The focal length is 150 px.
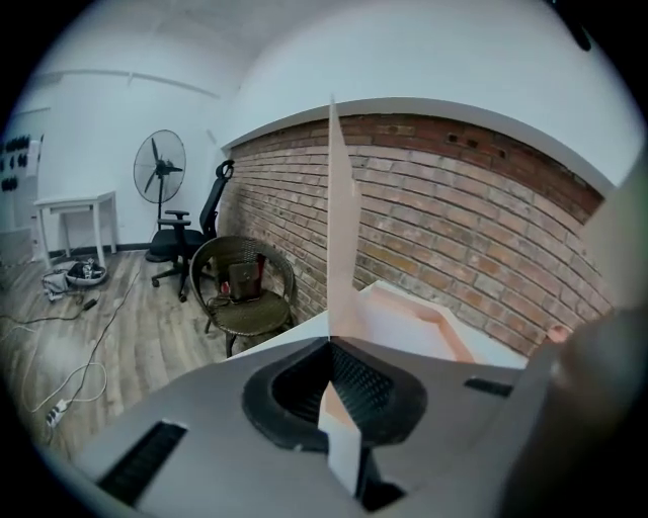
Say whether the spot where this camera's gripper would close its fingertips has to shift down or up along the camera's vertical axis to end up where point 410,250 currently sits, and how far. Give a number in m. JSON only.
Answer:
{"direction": "up", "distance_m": 0.086}

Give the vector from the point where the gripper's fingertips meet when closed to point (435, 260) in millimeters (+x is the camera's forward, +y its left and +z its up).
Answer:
(364, -386, 49)

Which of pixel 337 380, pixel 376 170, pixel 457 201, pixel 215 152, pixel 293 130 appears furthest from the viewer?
pixel 215 152

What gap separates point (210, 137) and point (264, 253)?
193.2 centimetres

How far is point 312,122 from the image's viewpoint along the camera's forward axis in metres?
0.749

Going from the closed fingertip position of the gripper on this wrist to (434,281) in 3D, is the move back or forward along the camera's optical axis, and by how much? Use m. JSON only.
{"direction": "forward", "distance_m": 0.370}

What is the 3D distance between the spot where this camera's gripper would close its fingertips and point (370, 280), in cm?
55.9

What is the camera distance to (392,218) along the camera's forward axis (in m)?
0.559

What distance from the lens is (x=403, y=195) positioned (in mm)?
524

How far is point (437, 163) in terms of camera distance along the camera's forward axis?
429 millimetres

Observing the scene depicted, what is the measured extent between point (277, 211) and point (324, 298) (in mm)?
652

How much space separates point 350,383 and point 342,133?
923mm

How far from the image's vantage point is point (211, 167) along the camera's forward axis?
5.015 feet

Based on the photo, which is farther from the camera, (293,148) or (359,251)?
(293,148)

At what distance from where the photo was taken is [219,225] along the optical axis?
71.33 inches

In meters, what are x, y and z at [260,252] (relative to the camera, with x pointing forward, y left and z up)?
(0.910, 0.406, 0.043)

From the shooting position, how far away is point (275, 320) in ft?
2.247

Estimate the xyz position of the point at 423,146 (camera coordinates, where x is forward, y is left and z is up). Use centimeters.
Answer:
(44.6, -37.9, 43.7)

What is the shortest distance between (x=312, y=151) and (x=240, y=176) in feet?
3.365

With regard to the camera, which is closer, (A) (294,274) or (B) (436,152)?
(B) (436,152)

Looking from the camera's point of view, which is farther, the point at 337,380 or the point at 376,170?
the point at 376,170

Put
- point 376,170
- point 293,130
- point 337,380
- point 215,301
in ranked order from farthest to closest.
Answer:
1. point 293,130
2. point 215,301
3. point 376,170
4. point 337,380

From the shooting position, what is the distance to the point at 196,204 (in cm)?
158.7

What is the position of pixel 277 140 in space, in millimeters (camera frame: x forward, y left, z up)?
(953, 360, 905)

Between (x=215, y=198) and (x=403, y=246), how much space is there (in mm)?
1322

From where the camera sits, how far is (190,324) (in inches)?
33.58

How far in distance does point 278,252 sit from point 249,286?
0.275 m
